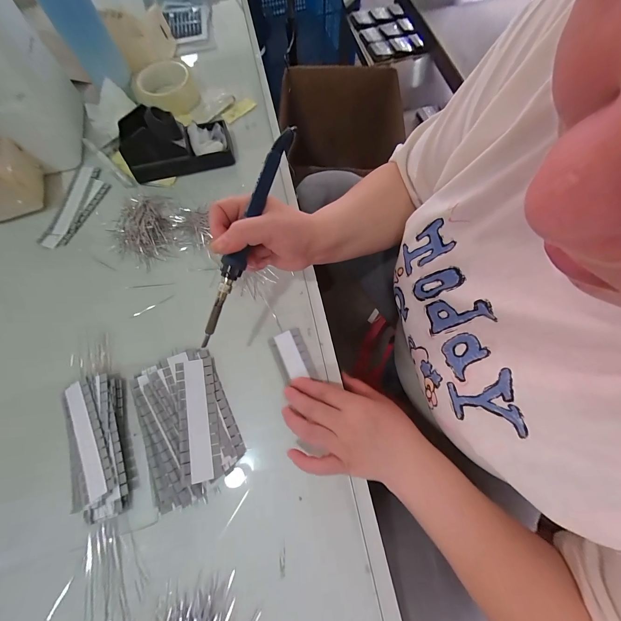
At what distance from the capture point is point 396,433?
280mm

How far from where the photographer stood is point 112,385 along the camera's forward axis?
12.91 inches

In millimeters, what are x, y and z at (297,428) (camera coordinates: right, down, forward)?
(-13, 118, 285)

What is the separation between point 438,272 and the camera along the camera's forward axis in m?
0.276

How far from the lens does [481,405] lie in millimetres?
238

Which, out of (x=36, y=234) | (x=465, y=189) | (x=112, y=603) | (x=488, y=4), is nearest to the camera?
(x=465, y=189)

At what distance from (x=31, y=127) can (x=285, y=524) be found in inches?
24.23

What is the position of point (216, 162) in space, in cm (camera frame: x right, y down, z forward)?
(-14.7, -23.2, 44.6)

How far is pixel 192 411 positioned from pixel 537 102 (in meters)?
0.390

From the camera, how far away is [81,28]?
0.443 metres

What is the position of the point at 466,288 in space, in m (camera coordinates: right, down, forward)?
(0.137, -0.019, 0.250)

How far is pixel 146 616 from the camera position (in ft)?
0.865

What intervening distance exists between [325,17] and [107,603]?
228.5 cm

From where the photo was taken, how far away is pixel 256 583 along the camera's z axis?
0.892ft

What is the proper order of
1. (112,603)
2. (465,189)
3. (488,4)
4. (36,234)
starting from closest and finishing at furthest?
(465,189), (112,603), (36,234), (488,4)

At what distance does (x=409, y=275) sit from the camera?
0.304 meters

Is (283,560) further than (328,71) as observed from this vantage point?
No

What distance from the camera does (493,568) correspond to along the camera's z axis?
251mm

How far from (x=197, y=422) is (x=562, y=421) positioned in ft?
1.040

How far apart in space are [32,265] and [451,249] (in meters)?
0.534

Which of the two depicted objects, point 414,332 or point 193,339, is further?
point 193,339

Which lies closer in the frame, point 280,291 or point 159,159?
point 280,291

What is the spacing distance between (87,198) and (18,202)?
0.081 metres
